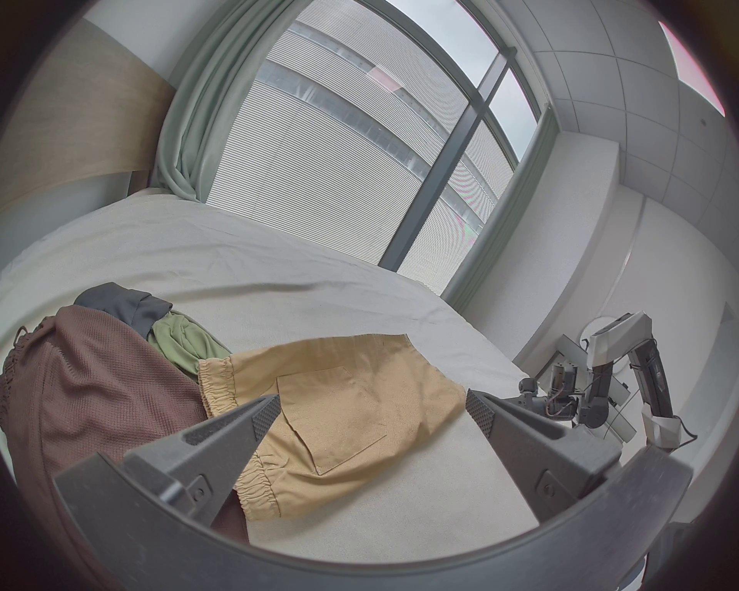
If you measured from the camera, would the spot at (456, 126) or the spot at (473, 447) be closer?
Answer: spot at (473, 447)
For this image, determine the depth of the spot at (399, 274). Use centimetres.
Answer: 154.2
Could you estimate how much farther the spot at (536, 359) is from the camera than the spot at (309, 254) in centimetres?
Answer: 99.9
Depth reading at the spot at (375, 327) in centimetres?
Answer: 56.1
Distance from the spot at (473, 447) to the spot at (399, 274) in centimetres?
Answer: 132.3
